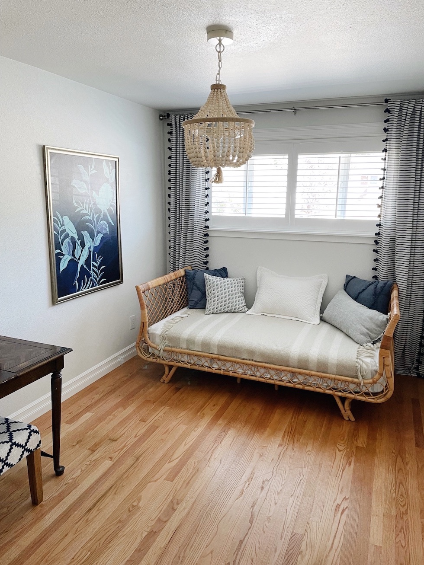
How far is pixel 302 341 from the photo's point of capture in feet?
10.2

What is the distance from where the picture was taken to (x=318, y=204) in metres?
3.79

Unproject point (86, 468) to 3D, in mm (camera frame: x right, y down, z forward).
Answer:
(-729, 1078, 2379)

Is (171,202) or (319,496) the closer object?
(319,496)

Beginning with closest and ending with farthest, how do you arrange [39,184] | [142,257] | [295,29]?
[295,29], [39,184], [142,257]

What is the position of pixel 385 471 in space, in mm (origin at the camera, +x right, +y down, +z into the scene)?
(1005, 1097, 2381)

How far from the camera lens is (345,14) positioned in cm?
187

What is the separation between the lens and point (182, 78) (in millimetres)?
2896

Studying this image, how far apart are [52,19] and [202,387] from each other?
8.81 feet

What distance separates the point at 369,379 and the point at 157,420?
1.49 m

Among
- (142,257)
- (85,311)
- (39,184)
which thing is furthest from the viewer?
(142,257)

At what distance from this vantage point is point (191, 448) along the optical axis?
2.59m

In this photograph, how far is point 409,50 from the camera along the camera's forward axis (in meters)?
2.34

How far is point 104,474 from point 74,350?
1.19 meters

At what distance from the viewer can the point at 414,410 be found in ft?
10.0

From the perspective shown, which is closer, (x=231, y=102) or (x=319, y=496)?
(x=319, y=496)

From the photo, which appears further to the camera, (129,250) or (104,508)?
(129,250)

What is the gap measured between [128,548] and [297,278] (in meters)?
2.63

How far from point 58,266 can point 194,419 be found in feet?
4.87

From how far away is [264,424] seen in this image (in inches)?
114

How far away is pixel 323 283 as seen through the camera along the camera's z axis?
375 cm

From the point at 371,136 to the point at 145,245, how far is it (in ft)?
7.49

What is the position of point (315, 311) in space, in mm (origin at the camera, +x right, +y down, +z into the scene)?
(914, 252, 3619)
